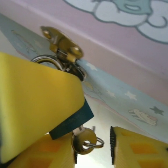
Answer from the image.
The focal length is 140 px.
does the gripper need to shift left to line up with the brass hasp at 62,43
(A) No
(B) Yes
B
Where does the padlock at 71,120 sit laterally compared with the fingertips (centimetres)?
left: 1.2 cm
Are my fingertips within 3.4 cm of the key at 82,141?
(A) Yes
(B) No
A
